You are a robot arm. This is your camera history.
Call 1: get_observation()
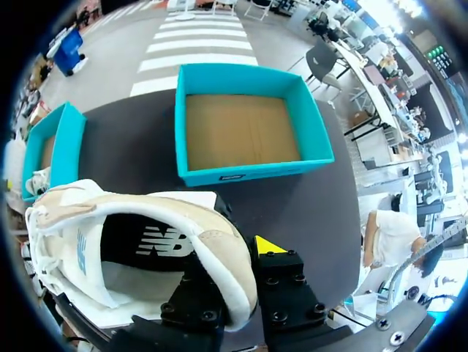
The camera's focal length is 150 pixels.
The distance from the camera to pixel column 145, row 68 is 1142 millimeters.
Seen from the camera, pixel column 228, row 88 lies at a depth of 424 millimeters.
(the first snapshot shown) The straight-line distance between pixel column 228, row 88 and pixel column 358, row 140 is 2159 millimeters.
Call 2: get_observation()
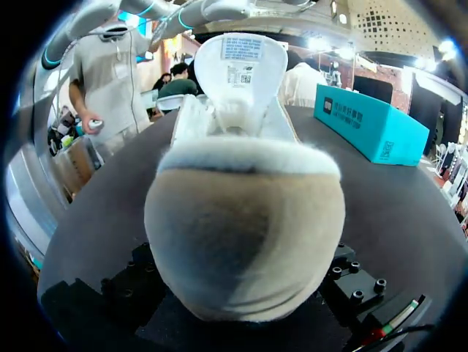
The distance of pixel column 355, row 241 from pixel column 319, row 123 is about 448 millimeters.
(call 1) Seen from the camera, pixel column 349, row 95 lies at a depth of 2035 millimeters.
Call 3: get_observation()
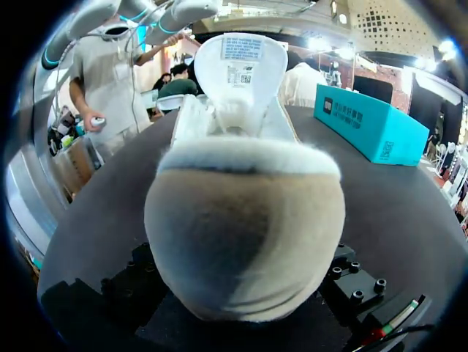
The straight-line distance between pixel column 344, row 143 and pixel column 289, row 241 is 399 millimeters.
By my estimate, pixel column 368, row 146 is 265 millimeters from the camera.
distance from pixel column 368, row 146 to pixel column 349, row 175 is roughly 131 millimeters
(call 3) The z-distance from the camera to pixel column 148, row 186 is 203 millimeters.
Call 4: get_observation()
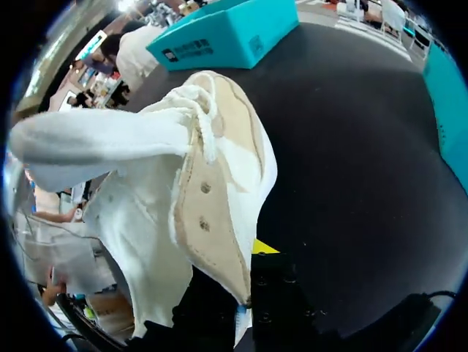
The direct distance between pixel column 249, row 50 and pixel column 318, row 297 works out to 399 millimeters.
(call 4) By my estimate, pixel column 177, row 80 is 345 millimeters from the camera.
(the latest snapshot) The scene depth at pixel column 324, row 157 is 171 millimeters.
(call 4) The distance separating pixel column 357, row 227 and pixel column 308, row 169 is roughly 94 millimeters.
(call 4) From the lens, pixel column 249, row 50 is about 211 millimeters away.
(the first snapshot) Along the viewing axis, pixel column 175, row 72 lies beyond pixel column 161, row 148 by 854 millimeters.
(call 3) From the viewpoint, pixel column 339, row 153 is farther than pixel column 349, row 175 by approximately 62 millimeters.
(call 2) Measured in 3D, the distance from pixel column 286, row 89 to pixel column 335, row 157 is 892 millimeters.
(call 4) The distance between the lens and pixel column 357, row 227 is 138 millimeters.
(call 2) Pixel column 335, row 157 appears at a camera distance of 271 millimeters.
